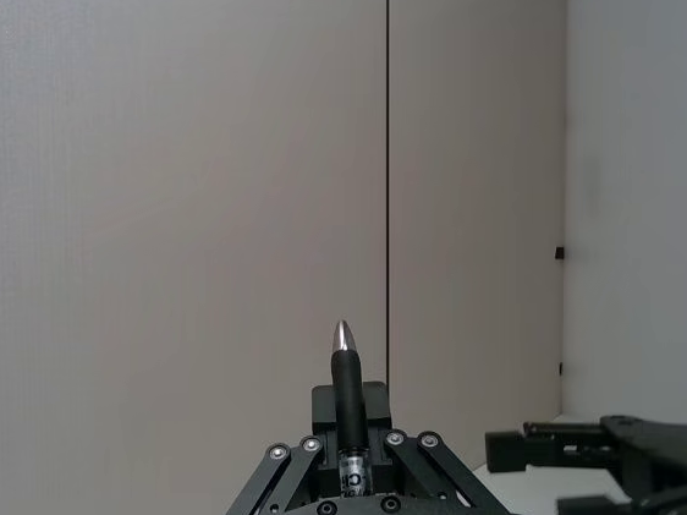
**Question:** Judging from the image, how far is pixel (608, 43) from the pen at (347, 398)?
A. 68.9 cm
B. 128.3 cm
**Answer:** A. 68.9 cm

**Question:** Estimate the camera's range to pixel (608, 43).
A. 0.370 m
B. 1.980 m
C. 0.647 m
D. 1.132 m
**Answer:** C. 0.647 m

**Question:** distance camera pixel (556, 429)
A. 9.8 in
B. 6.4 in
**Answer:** A. 9.8 in

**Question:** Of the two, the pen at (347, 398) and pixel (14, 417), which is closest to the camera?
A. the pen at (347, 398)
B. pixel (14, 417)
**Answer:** A. the pen at (347, 398)

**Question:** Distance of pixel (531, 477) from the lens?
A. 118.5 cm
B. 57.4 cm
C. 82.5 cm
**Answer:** B. 57.4 cm

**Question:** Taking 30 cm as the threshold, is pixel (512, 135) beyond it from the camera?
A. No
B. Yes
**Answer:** B. Yes

